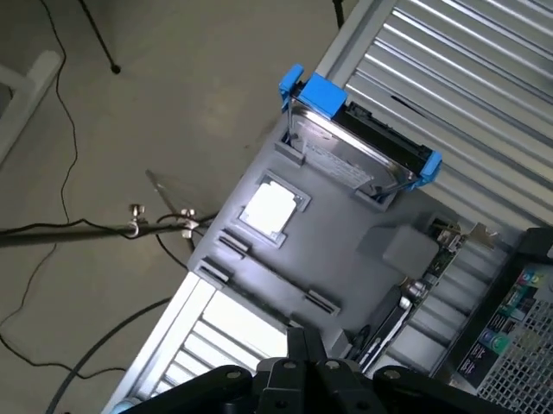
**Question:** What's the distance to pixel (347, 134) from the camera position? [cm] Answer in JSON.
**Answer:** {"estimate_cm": 21.9}

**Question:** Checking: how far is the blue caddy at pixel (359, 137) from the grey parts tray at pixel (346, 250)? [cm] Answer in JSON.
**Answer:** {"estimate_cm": 17.0}

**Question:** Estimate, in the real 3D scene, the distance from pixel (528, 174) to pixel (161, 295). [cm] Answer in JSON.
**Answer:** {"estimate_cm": 117.4}

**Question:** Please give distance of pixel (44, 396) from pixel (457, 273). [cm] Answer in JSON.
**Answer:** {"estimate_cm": 152.2}

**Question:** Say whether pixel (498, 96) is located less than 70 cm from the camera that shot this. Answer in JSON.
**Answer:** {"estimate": true}

